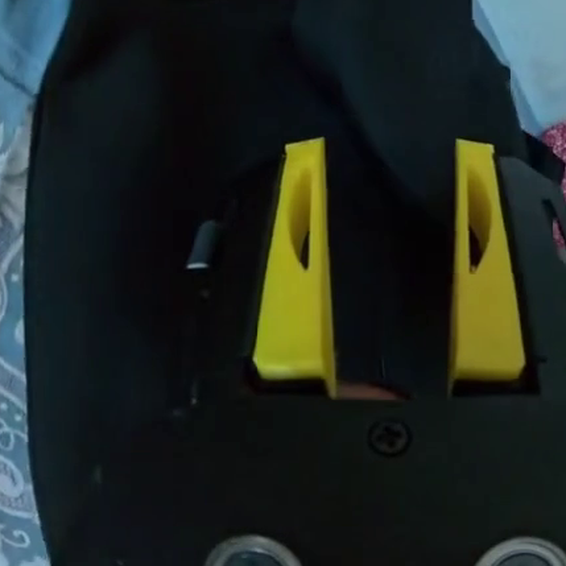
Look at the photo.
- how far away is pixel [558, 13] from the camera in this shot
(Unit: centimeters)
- 47.5 centimeters.
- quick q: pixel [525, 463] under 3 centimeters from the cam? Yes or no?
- No.
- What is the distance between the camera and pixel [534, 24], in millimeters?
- 532 millimeters.
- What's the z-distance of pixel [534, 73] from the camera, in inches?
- 26.9 inches.
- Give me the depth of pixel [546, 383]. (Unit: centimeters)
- 5.8 centimeters.
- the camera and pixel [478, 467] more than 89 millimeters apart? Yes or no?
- No.
